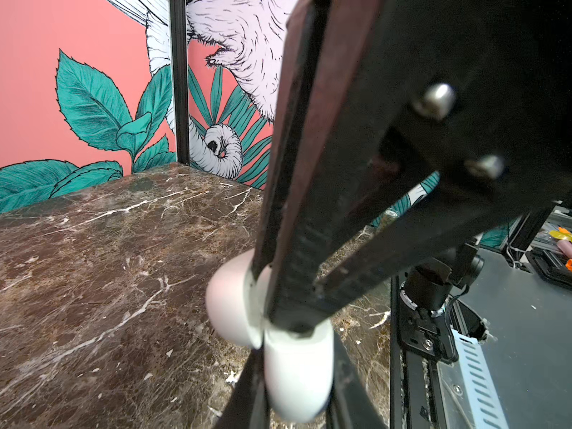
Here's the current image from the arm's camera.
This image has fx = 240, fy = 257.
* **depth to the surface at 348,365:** 3.0 in
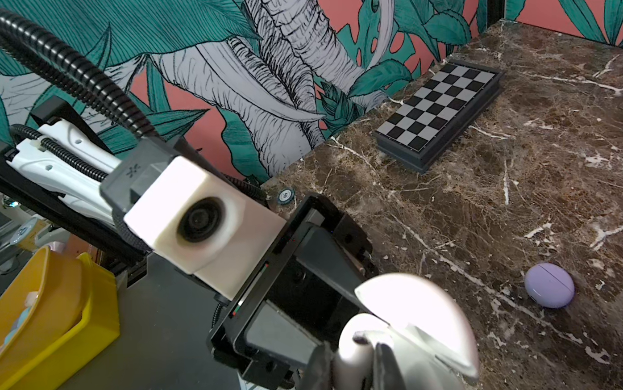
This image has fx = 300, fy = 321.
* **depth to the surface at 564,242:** 14.0 in
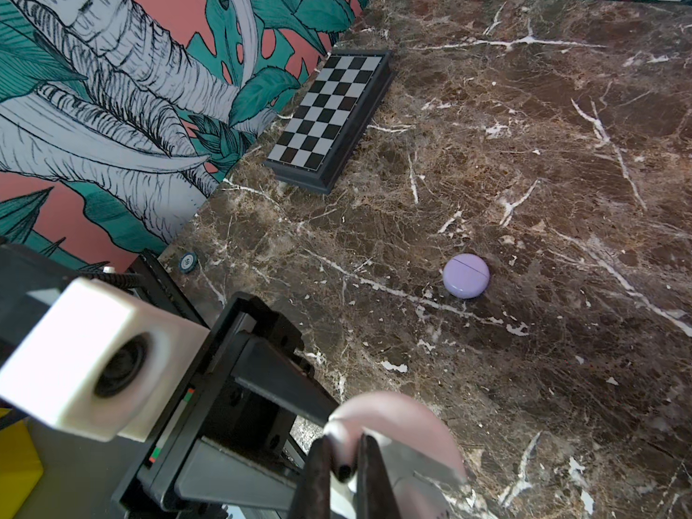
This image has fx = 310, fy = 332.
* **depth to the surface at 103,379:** 3.2 in
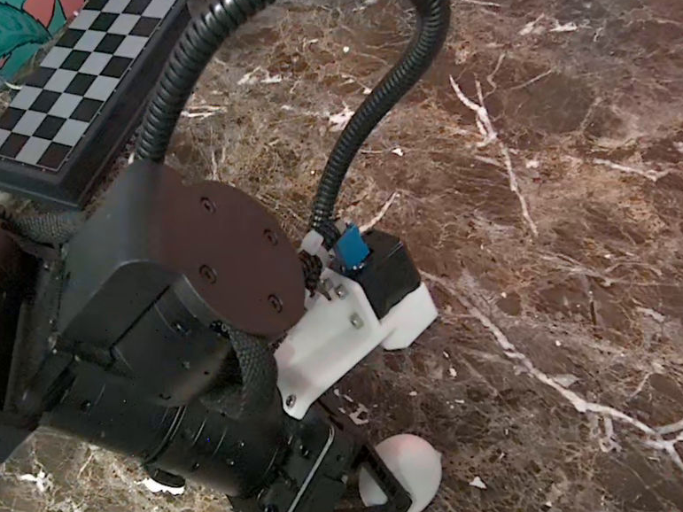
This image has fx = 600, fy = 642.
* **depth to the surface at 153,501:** 14.7 in
